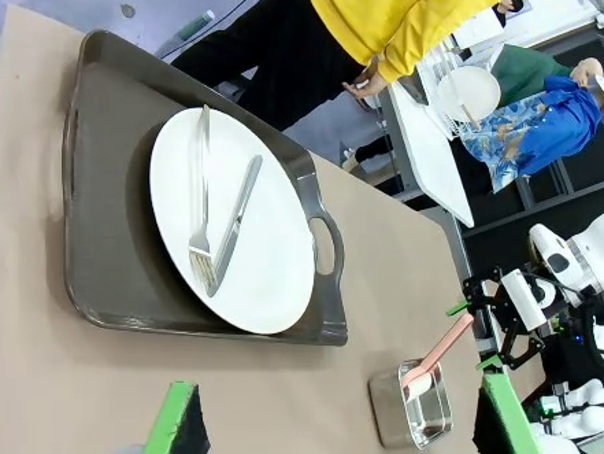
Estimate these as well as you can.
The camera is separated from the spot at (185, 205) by 47.3 centimetres.
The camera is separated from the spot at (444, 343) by 68.3 centimetres.
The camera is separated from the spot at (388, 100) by 150.9 centimetres.
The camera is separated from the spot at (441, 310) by 106.0 centimetres.
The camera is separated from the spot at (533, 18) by 378.8 centimetres.
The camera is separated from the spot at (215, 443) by 40.8 centimetres.
